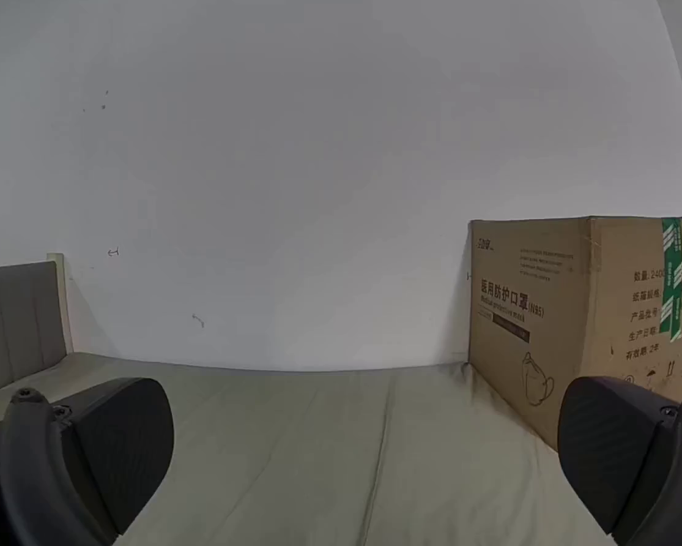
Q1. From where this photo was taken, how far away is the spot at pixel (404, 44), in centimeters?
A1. 101.3

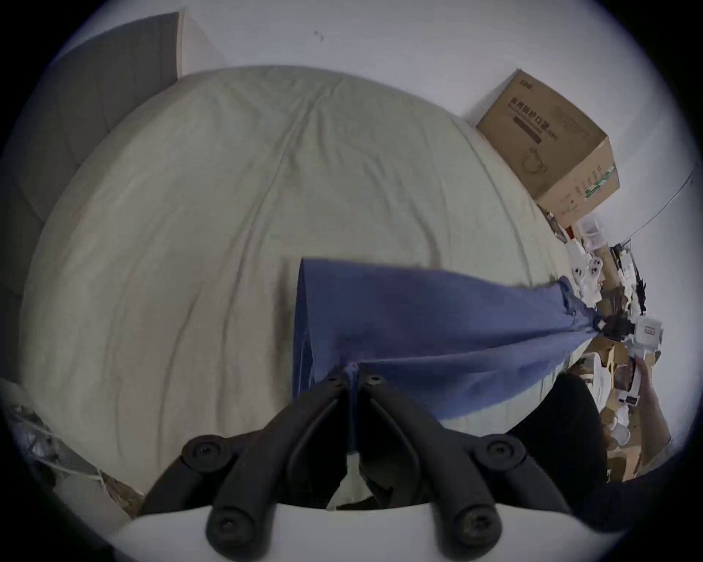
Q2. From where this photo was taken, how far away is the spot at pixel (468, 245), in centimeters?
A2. 27.5

